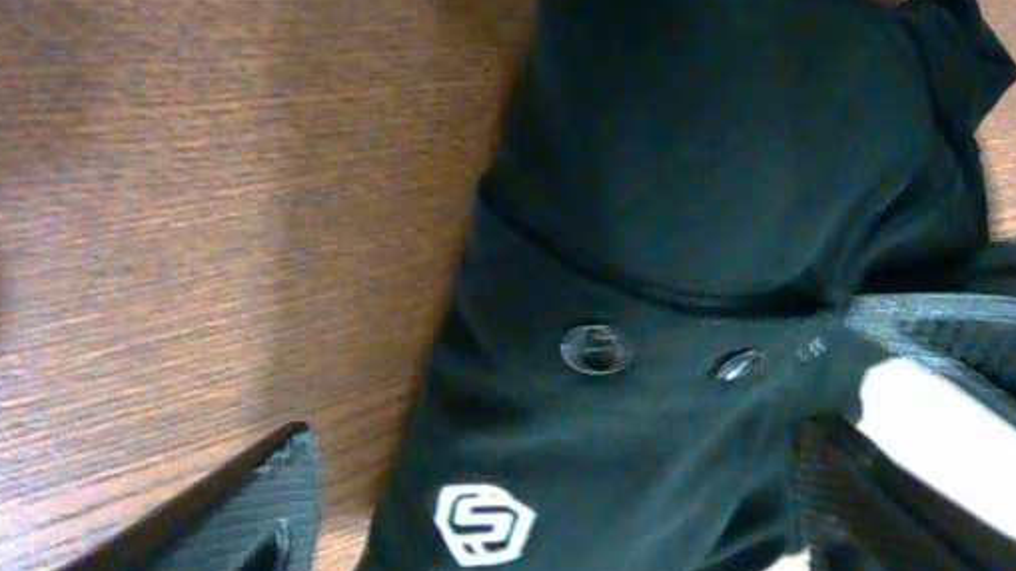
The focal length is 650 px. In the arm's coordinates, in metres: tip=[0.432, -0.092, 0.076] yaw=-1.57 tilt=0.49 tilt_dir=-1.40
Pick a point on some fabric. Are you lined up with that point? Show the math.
Fabric: at (731, 182)
Spot straight below the gripper: (402, 244)
Error right in the image ≈ 0.069 m
Error up in the image ≈ 0.019 m
Image right, in the arm's axes = (cos(yaw), sin(yaw)) = (cos(-1.57), sin(-1.57)) = (0.001, -1.000)
Image up, in the arm's axes = (-sin(yaw), cos(yaw)) = (1.000, 0.001)
Move = error right * image right + error up * image up = 0.069 * (0.001, -1.000) + 0.019 * (1.000, 0.001) = (0.019, -0.069) m
New position = tip + move = (0.432, -0.092) + (0.019, -0.069) = (0.451, -0.161) m
Distance to move = sqrt(0.019^2 + (-0.069)^2) = 0.072 m
Lined up (within 0.02 m)? 0.072 >= 0.02, so no
